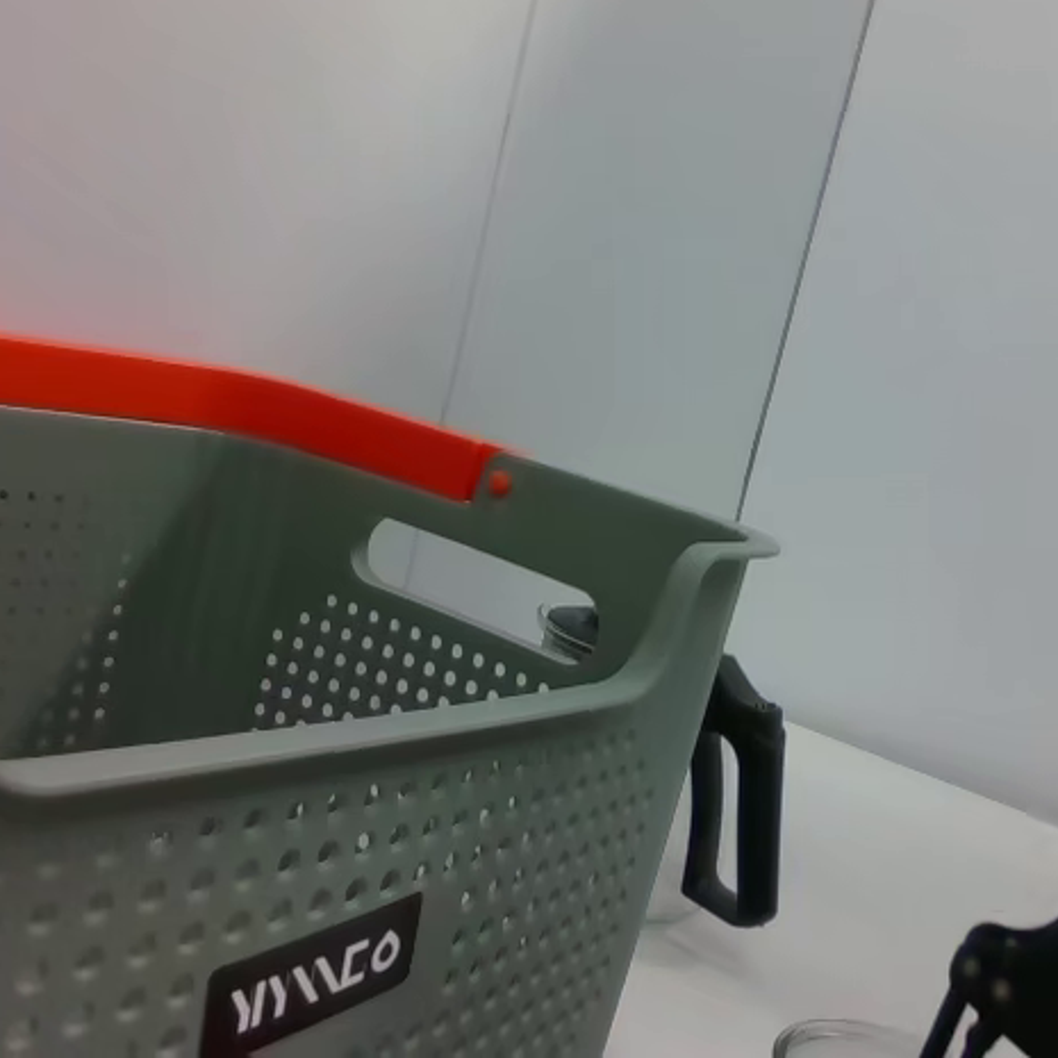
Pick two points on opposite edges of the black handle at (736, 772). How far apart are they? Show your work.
Physical size ≈ 10.2 cm
Endpoints: (728, 922), (742, 672)
Apparent size = √((742 - 728)² + (922 - 672)²) = 250 px
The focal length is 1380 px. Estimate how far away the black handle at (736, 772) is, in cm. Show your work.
Depth = focal length · physical size / apparent size = 1380 · 10.2 / 250 = 56.3 cm
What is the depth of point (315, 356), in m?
0.60
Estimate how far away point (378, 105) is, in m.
0.58
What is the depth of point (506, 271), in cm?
68.9
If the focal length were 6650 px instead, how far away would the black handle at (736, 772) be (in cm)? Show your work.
Depth = focal length · physical size / apparent size = 6650 · 10.2 / 250 = 271.3 cm
